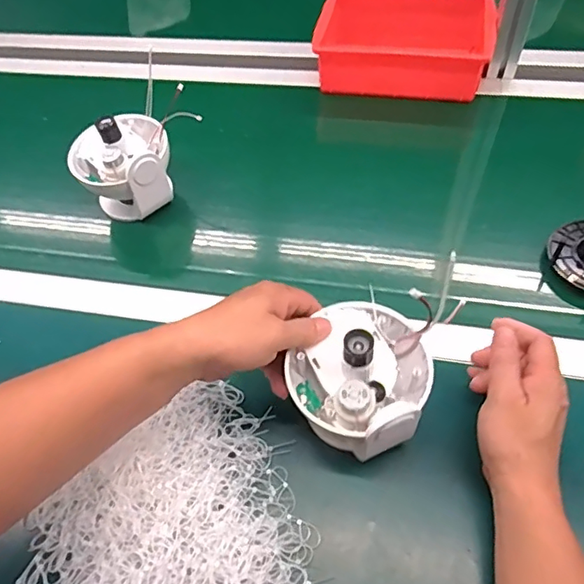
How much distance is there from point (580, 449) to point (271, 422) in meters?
0.275

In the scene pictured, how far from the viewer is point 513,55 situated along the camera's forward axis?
2.408 ft

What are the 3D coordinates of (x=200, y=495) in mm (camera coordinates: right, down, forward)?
(-74, 165, 417)

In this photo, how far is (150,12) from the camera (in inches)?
44.76

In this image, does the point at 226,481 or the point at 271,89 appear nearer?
the point at 226,481

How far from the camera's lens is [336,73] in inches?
29.46

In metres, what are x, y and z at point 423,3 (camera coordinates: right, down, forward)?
(0.198, -0.435, 0.788)

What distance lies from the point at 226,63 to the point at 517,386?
27.59 inches

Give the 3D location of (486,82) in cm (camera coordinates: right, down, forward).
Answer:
(28.4, -30.6, 76.3)

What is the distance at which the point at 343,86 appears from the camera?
0.758 metres

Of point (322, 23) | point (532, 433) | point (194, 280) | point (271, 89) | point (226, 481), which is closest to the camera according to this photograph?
point (532, 433)

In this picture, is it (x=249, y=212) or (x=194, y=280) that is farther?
(x=249, y=212)

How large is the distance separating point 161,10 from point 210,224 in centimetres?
72.4

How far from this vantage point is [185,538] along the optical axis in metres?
0.403

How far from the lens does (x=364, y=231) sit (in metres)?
0.694

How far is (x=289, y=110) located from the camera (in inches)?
32.41

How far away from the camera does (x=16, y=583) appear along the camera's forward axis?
41.4cm

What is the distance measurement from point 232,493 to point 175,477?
0.163ft

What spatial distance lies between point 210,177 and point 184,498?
43.3cm

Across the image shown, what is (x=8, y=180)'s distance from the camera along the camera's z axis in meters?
0.979

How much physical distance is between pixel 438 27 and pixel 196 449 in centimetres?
71.2

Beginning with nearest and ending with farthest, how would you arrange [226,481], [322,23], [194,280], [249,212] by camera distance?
[226,481] < [194,280] < [249,212] < [322,23]

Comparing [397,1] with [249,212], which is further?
[397,1]
